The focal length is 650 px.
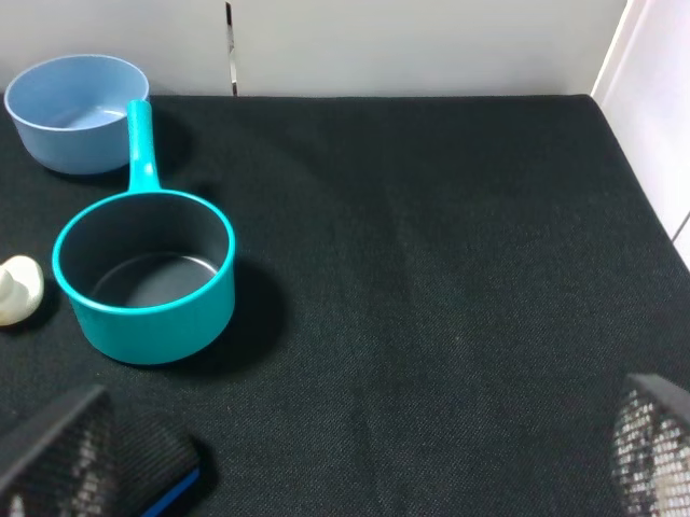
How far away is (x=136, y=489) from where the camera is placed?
34.3 centimetres

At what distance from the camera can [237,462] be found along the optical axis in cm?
39.5

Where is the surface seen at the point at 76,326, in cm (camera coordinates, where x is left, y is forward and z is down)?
(18.9, 46.1, 4.7)

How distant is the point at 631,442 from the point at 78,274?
0.404 metres

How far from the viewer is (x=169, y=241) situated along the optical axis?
493mm

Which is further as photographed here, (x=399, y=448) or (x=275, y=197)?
(x=275, y=197)

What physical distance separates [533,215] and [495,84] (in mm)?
200

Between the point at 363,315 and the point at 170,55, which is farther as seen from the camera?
the point at 170,55

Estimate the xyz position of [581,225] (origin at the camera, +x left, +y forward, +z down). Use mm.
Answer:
(-197, 557, -28)

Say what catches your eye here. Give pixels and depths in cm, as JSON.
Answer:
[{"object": "sponge", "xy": [163, 474], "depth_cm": 35.4}]

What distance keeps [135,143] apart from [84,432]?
0.447 meters

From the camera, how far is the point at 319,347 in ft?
1.492

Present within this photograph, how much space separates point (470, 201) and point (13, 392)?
0.378 metres

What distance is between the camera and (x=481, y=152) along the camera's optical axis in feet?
2.055

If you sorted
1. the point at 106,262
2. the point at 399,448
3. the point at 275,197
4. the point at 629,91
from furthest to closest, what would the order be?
the point at 629,91 → the point at 275,197 → the point at 106,262 → the point at 399,448

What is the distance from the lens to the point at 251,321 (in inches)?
18.41

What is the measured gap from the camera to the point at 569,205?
1.889 feet

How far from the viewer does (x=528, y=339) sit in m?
0.469
